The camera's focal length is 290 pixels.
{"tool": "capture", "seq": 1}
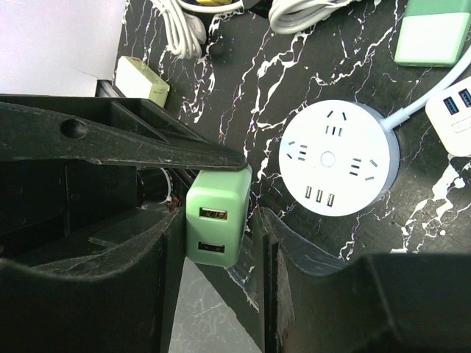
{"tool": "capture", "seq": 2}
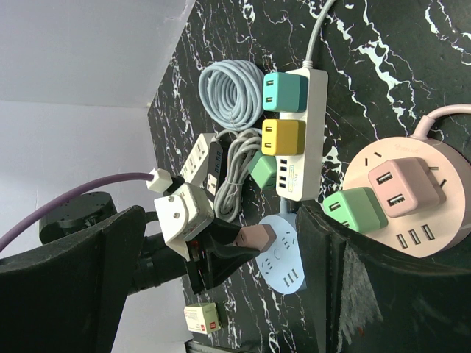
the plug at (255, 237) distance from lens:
38.2 cm
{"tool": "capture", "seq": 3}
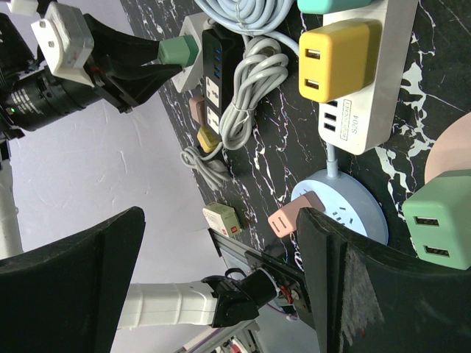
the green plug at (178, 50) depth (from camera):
37.8 cm
